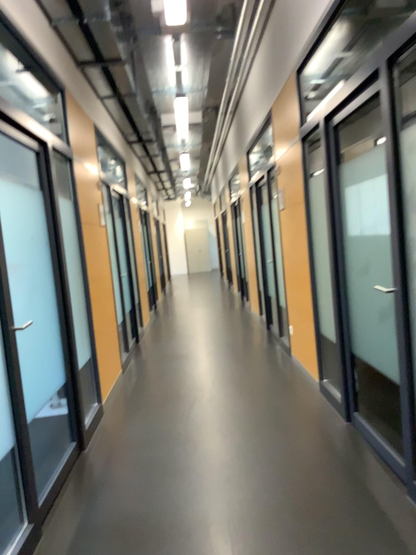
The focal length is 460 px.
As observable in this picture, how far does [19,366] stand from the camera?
279 centimetres

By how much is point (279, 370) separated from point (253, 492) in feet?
6.93

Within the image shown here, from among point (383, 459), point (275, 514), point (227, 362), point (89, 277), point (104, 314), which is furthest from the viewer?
point (227, 362)

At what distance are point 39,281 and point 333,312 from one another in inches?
78.7

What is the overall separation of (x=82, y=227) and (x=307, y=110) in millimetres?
2172

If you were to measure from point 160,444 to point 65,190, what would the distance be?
6.16 ft

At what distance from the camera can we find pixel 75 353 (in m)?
3.28

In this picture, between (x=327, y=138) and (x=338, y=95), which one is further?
(x=327, y=138)

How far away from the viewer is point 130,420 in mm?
3545

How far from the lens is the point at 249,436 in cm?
307

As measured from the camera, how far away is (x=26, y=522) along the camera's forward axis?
210 centimetres

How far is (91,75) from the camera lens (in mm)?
4664

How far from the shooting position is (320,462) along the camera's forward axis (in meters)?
2.65

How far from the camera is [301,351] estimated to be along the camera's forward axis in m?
4.36

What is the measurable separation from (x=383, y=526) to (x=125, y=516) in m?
1.23

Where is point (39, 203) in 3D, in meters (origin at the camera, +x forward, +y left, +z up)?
(2.85, 1.05, 0.45)

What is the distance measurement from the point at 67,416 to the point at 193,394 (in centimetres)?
107

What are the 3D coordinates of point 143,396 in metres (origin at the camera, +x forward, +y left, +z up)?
(4.09, 0.59, -1.07)

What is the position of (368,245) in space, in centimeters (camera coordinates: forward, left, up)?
(262, -91, 18)

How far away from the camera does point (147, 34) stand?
13.8ft

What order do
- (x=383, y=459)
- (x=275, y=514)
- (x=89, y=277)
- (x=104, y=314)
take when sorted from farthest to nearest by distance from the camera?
(x=104, y=314) > (x=89, y=277) > (x=383, y=459) > (x=275, y=514)

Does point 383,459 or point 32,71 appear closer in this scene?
point 383,459

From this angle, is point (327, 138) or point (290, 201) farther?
point (290, 201)
